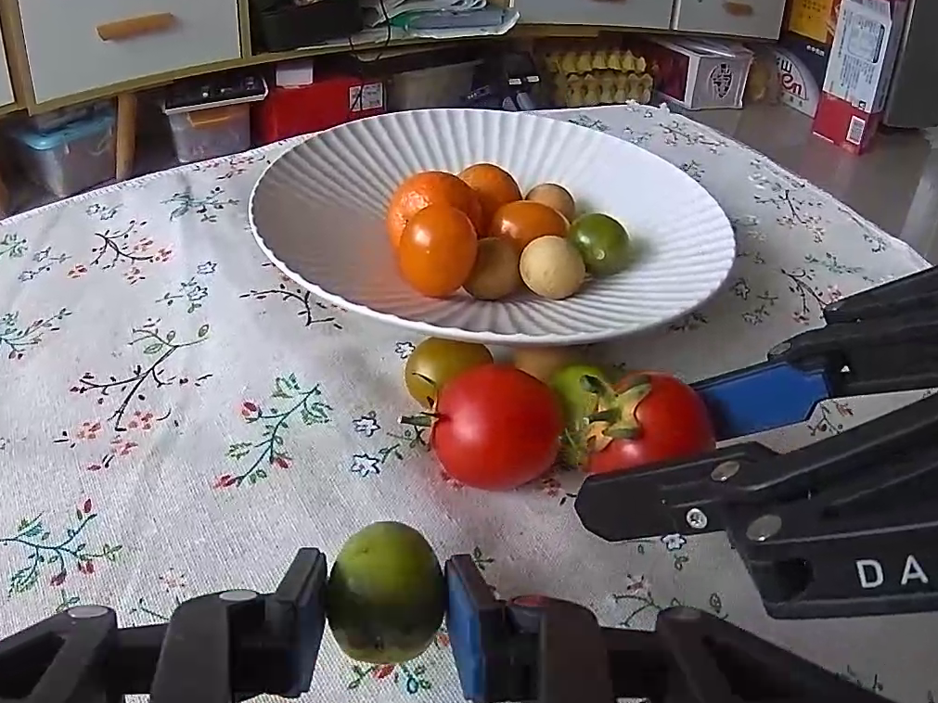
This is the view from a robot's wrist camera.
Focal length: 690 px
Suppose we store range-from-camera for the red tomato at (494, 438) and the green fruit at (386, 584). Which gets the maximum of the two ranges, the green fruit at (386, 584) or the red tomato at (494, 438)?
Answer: the red tomato
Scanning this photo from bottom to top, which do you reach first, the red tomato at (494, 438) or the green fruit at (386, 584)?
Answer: the green fruit
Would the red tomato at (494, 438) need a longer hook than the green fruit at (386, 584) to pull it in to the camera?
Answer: yes
